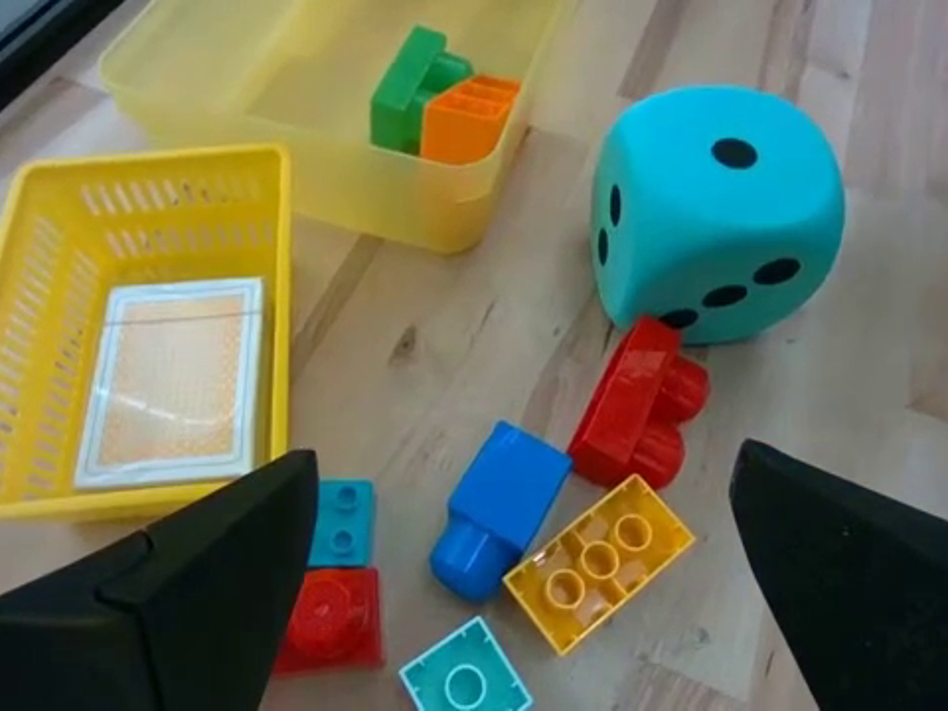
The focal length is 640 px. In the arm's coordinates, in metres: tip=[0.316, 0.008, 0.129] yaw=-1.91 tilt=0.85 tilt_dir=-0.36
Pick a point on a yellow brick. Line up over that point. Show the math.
Yellow brick: at (609, 553)
Spot straight below the gripper: (491, 594)
Gap right in the image ≈ 0.041 m
Gap up in the image ≈ 0.013 m
Image right, in the arm's axes = (cos(yaw), sin(yaw)) = (cos(-1.91), sin(-1.91)) = (-0.333, -0.943)
Image up, in the arm's axes = (-sin(yaw), cos(yaw)) = (0.943, -0.333)
Move = gap right · image right + gap up · image up = 0.041 · (-0.333, -0.943) + 0.013 · (0.943, -0.333) = (-0.001, -0.043) m
Goal = tip + move = (0.316, 0.008) + (-0.001, -0.043) = (0.315, -0.035) m
Length of the move = √((-0.001)² + (-0.043)²) = 0.043 m
Lined up already (within 0.02 m)? 0.043 ≥ 0.02, so no
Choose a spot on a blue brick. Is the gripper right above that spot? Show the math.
Blue brick: at (459, 678)
Spot straight below the gripper: (491, 594)
Gap right in the image ≈ -0.012 m
Gap up in the image ≈ -0.026 m
Image right, in the arm's axes = (cos(yaw), sin(yaw)) = (cos(-1.91), sin(-1.91)) = (-0.333, -0.943)
Image up, in the arm's axes = (-sin(yaw), cos(yaw)) = (0.943, -0.333)
Move = gap right · image right + gap up · image up = -0.012 · (-0.333, -0.943) + (-0.026) · (0.943, -0.333) = (-0.021, 0.020) m
Goal = tip + move = (0.316, 0.008) + (-0.021, 0.020) = (0.295, 0.028) m
Length of the move = √((-0.021)² + 0.020²) = 0.029 m
Lined up (within 0.02 m)? 0.029 ≥ 0.02, so no
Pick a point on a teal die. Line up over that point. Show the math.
Teal die: at (719, 186)
Spot straight below the gripper: (491, 594)
Gap right in the image ≈ 0.081 m
Gap up in the image ≈ 0.130 m
Image right, in the arm's axes = (cos(yaw), sin(yaw)) = (cos(-1.91), sin(-1.91)) = (-0.333, -0.943)
Image up, in the arm's axes = (-sin(yaw), cos(yaw)) = (0.943, -0.333)
Move = gap right · image right + gap up · image up = 0.081 · (-0.333, -0.943) + 0.130 · (0.943, -0.333) = (0.096, -0.120) m
Goal = tip + move = (0.316, 0.008) + (0.096, -0.120) = (0.412, -0.112) m
Length of the move = √(0.096² + (-0.120)²) = 0.154 m
Lined up already (within 0.02 m)? 0.154 ≥ 0.02, so no
